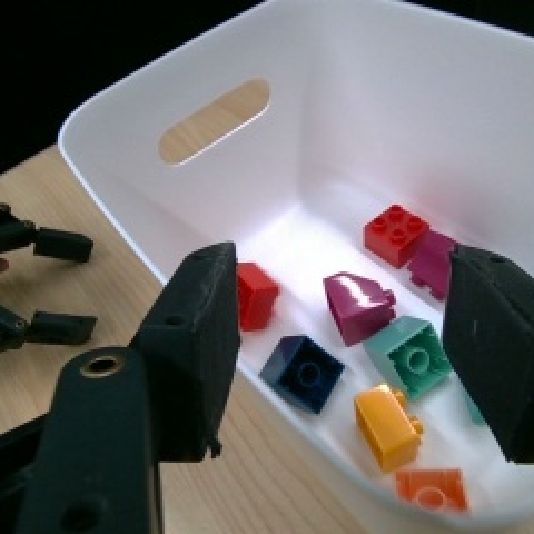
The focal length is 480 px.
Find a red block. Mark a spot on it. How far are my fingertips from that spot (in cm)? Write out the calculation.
Where the fingertips would meet: at (341, 304), depth ≈ 11.2 cm
Red block: at (256, 285), depth ≈ 29.6 cm
Ahead = object depth − fingertip depth = 29.6 − 11.2 = 18.4 cm
Right of the fingertips ≈ -3.7 cm
Down from the fingertips ≈ 0.2 cm
Total distance = √(ahead² + right² + down²) = √(18.4² + (-3.7)² + 0.2²) = 18.8 cm
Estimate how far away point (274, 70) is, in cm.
30.4
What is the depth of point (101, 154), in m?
0.257
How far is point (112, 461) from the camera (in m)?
0.054
